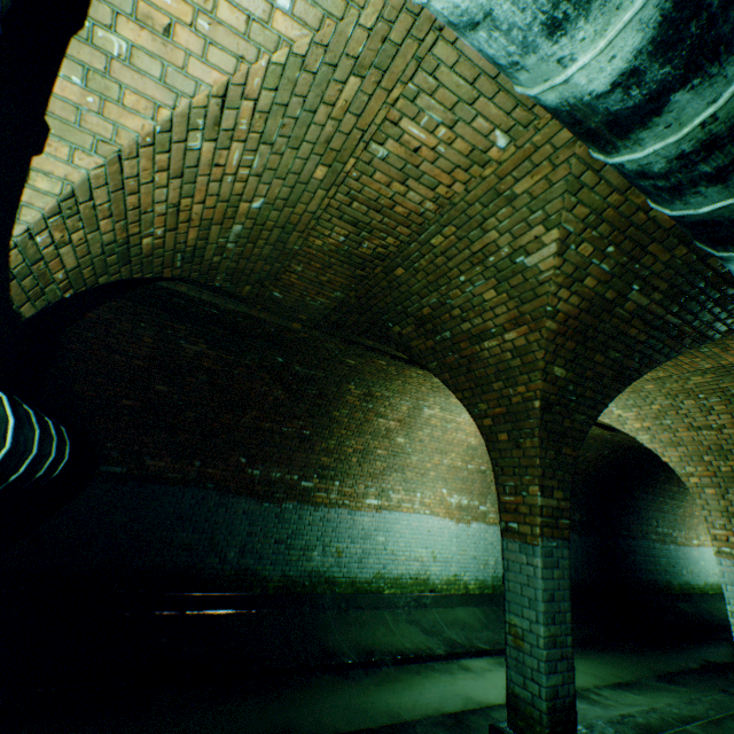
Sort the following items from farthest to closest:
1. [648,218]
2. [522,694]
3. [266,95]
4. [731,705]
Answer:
[731,705] → [522,694] → [648,218] → [266,95]

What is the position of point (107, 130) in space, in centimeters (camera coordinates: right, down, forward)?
(-135, -123, 191)

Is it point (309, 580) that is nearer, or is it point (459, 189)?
point (459, 189)

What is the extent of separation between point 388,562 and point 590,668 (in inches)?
167

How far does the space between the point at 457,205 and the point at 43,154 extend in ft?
8.74

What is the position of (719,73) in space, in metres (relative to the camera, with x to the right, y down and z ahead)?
(1.15, -0.96, 1.20)

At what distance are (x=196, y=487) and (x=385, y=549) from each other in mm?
4229

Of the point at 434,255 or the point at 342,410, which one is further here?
the point at 342,410

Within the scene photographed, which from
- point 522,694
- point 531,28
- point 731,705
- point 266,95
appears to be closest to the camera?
point 531,28

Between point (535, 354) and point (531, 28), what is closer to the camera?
point (531, 28)

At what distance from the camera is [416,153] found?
2.63m

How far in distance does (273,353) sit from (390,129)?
457cm

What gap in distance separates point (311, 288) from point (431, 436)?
547 cm

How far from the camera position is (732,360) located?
16.4 feet

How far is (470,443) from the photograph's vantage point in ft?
30.4

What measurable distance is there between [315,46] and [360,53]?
0.25 metres

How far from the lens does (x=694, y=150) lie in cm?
139

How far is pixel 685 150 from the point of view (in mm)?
1399

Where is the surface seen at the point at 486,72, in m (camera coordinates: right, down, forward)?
(0.69, -1.68, 2.10)

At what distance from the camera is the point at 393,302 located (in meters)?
4.36

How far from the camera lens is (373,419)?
8016mm

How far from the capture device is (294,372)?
6.84 metres

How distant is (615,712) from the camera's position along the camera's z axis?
4.79 metres
